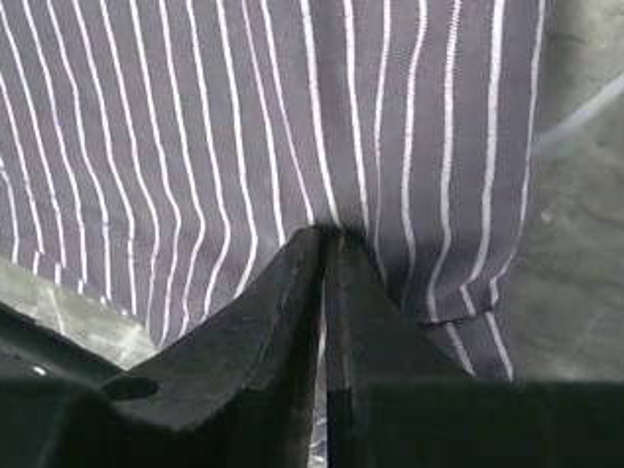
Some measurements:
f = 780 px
Which has the larger depth value, pixel 599,272 or pixel 154,256?
[1] pixel 599,272
[2] pixel 154,256
2
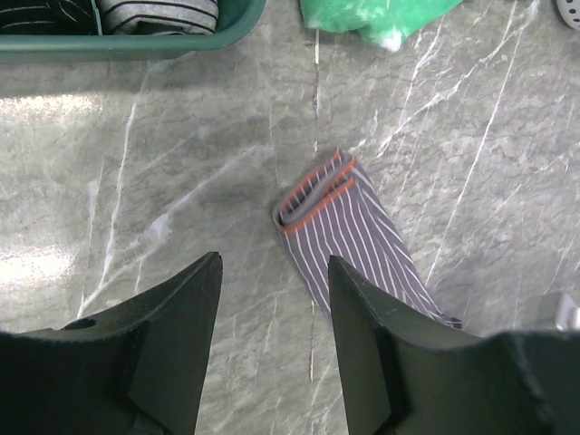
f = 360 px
Which has the larger depth value, pixel 392,342 or pixel 284,235?
[1] pixel 284,235
[2] pixel 392,342
1
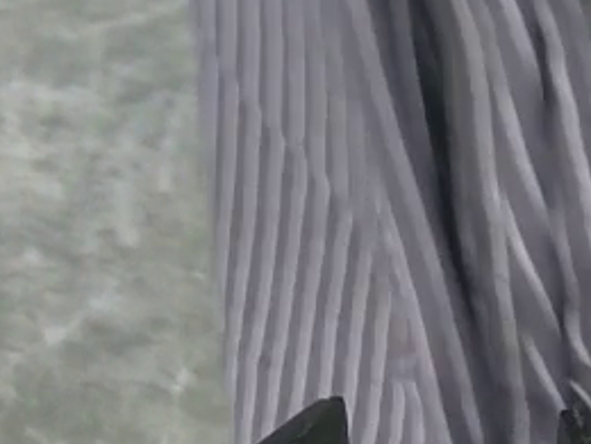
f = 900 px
Which has the larger depth value, pixel 535,237 or pixel 110,19?
[1] pixel 535,237
[2] pixel 110,19
2
